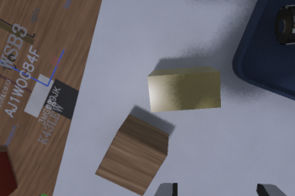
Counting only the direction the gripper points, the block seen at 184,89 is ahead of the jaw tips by 2.9 inches.
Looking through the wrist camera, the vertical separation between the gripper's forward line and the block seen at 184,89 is 1.4 inches up.
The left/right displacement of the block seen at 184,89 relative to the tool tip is 0.6 inches to the left.
